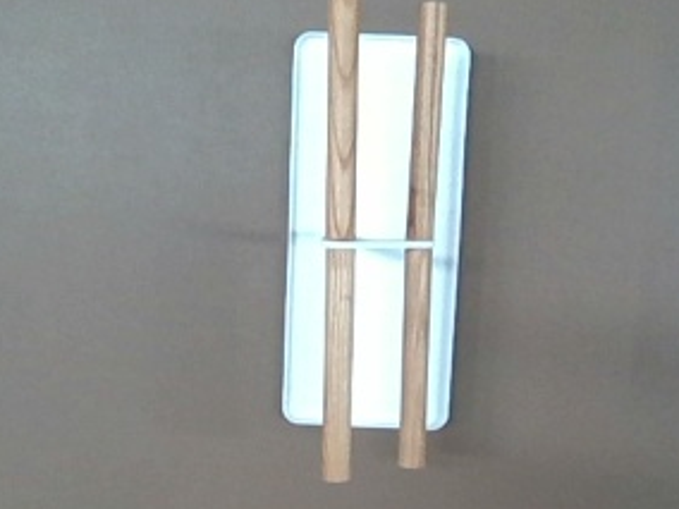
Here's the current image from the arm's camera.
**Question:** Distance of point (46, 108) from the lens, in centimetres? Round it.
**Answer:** 59 centimetres.

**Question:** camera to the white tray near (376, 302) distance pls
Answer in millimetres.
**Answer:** The white tray near (376, 302) sits about 535 millimetres away.

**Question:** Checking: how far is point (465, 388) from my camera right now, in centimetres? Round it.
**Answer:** Depth: 59 centimetres.

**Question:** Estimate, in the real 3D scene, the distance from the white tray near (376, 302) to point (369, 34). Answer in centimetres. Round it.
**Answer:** Just about 16 centimetres.

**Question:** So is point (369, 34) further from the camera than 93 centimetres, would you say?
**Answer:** No

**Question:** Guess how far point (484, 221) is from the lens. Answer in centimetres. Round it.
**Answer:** It's about 58 centimetres away.

